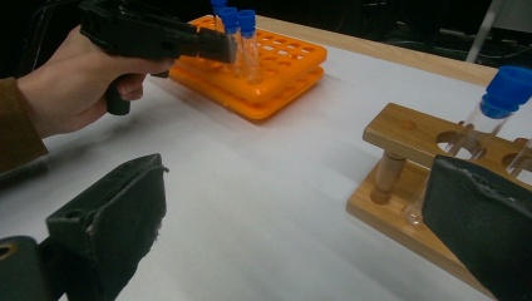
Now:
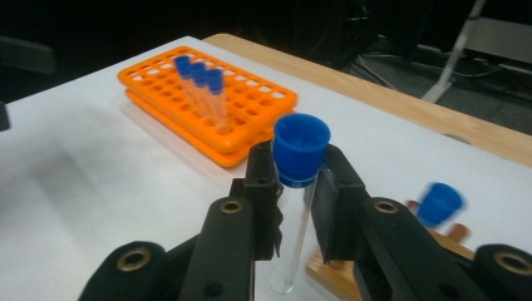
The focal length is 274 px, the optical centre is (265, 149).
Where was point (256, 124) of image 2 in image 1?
[287, 75]
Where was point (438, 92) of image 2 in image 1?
hidden
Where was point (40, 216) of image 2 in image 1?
[78, 169]
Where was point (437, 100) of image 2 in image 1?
hidden
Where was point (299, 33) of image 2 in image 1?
[315, 21]
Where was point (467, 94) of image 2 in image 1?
hidden
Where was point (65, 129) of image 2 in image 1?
hidden
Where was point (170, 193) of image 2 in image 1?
[202, 147]
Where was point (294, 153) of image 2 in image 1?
moved
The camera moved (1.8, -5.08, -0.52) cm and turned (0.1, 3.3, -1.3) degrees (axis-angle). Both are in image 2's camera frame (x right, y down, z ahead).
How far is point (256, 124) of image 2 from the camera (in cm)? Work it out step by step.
In image 1: (287, 75)
Lens distortion: small
Corrected for the turn = (287, 75) rotated by (-0.1, -3.3, 1.3) degrees = (273, 76)
Shift in y = 76 − 124 = -48 px
Pixels from centre = 76 − 149 = -73 px
Depth = (focal length × move down − pixels from centre × move ahead) / shift = (274 × (-5.08) − (-73) × (-0.52)) / (-48) = (-1391.92 − 37.96) / (-48) = -1429.88 / (-48) = 29.8 cm
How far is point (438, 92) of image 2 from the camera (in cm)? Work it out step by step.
In image 1: hidden, so can't triangulate
Depth by eye ≈ 147.2 cm
